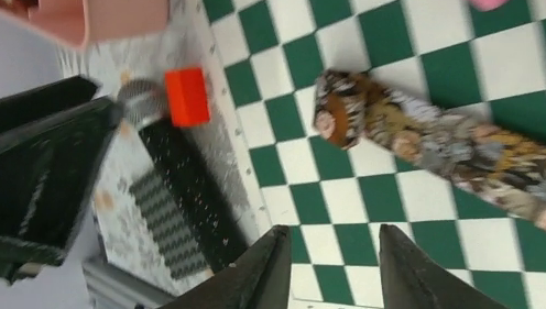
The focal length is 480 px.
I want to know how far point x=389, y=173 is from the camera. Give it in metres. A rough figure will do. 0.33 metres
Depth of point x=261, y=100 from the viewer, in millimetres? 405 millimetres
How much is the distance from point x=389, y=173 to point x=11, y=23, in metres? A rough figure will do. 0.59 metres
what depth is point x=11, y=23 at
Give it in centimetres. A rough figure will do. 69 centimetres
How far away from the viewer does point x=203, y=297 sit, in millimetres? 91 millimetres
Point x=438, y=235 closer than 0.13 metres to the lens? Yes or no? No
